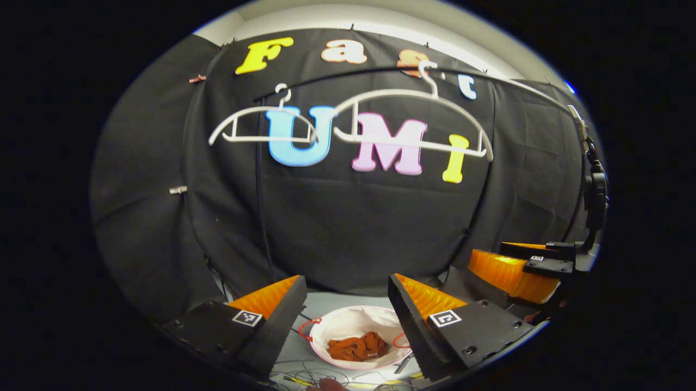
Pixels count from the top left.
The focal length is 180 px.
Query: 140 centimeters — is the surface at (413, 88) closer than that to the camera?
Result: yes
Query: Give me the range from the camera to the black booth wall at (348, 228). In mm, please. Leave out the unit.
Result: 840
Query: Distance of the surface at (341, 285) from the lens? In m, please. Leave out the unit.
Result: 1.014
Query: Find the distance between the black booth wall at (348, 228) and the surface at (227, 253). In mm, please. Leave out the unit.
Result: 774
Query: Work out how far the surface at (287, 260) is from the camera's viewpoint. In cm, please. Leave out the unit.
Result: 88.7
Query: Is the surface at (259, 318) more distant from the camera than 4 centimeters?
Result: yes
